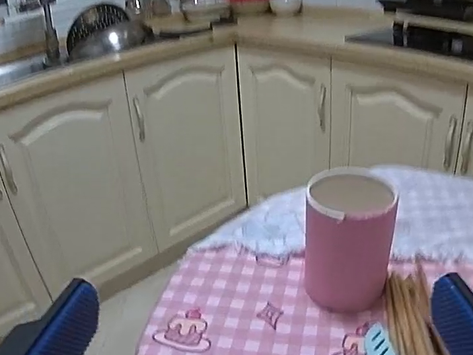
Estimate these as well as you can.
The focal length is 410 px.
Determine whether the pink cylindrical holder seen at (349, 242) must move left or right to become horizontally centred in the image.
left
Hey, can you tell me if the pink cylindrical holder seen at (349, 242) is narrower than 190 millimeters?
Yes
